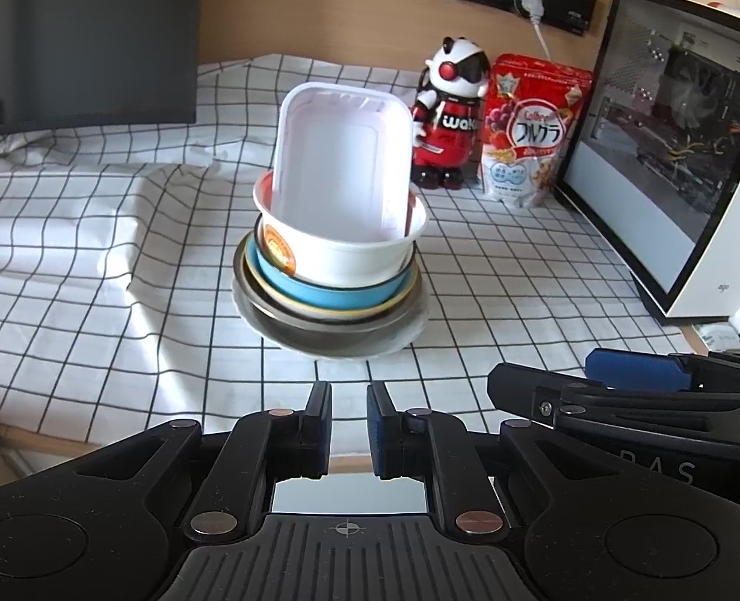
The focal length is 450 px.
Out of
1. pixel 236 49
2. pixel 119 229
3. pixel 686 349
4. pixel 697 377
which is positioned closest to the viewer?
pixel 697 377

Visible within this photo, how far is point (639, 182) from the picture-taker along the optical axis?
0.577 meters

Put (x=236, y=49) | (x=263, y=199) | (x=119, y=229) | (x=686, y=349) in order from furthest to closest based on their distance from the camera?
(x=236, y=49) → (x=686, y=349) → (x=119, y=229) → (x=263, y=199)

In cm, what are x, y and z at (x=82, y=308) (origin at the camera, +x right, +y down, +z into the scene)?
(-28.8, 1.1, 38.9)

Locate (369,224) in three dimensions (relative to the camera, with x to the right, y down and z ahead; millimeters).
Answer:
(0, -70, 416)

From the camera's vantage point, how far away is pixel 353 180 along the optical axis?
1.340 ft

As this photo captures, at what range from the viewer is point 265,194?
0.356 m

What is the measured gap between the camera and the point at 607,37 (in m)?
0.583

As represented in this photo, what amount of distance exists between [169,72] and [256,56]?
16.1 centimetres

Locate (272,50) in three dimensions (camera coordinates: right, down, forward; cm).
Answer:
(-14.8, -38.7, 61.2)

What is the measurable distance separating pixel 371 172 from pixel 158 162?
1.268 ft

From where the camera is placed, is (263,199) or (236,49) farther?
(236,49)

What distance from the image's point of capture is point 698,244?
46.6 centimetres

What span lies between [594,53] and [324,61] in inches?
19.87

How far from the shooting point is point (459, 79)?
22.72 inches

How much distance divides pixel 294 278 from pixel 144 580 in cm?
30.7

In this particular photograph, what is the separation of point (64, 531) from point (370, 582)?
1.79 inches

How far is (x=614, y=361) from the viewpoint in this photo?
19.7 centimetres

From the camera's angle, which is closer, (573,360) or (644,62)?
(573,360)

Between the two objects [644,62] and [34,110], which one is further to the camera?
[644,62]

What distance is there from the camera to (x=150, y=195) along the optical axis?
494 millimetres

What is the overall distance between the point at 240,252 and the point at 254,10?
17.39 inches

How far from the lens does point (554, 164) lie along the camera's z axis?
0.703 metres
